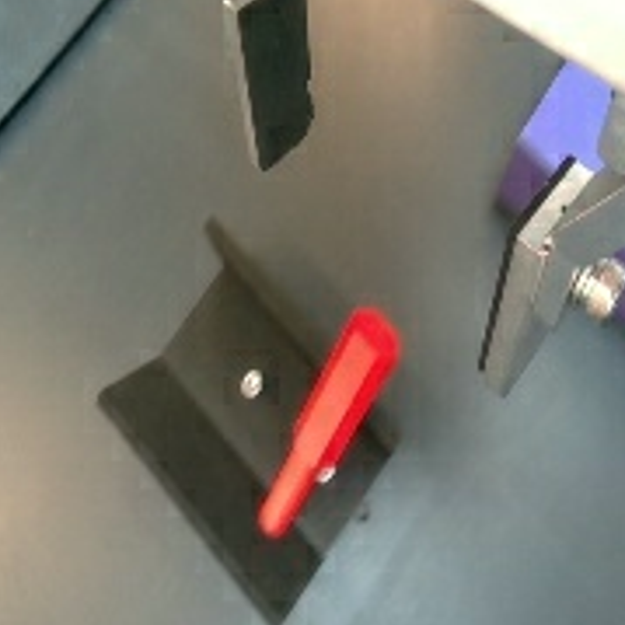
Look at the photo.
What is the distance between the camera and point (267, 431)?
0.285 m
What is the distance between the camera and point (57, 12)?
0.336 m
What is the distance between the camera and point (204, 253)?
0.315 m
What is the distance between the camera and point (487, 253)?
0.299 m
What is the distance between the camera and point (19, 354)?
0.313 m
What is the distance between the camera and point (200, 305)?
0.301 m
